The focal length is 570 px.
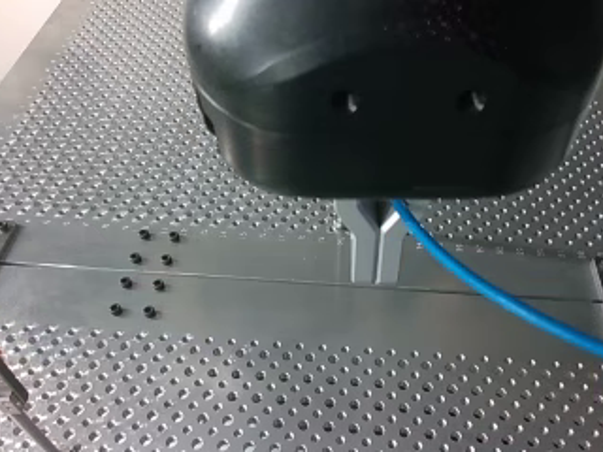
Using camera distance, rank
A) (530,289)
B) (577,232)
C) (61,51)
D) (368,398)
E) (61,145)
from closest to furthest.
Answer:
1. (368,398)
2. (530,289)
3. (577,232)
4. (61,145)
5. (61,51)

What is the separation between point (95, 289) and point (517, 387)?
0.387 m

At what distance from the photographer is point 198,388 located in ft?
1.551

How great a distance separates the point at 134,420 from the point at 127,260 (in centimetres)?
16.7

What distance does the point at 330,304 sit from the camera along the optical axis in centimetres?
52.6

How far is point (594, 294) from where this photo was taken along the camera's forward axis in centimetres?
52.5

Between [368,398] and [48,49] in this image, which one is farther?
[48,49]

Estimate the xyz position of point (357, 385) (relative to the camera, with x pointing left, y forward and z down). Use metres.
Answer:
(-0.047, 0.476, 0.134)

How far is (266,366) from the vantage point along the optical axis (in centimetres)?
48.5

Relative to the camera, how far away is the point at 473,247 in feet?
1.860

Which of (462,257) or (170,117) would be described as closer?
(462,257)

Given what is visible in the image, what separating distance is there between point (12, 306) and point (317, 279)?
0.278 m

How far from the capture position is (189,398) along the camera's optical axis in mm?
468

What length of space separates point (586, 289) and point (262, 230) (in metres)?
0.320

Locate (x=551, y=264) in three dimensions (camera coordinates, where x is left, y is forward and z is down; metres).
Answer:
(-0.245, 0.550, 0.038)

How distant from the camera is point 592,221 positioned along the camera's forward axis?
58.6 cm

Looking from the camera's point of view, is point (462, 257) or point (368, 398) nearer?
point (368, 398)

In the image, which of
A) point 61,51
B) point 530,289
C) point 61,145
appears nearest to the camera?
point 530,289

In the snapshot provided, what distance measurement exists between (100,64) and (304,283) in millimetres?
457

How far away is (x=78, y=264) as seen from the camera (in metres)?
0.564

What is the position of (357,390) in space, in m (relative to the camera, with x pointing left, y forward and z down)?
(-0.046, 0.468, 0.136)

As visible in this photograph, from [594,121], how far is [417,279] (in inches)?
13.56

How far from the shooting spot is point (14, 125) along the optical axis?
0.709 metres
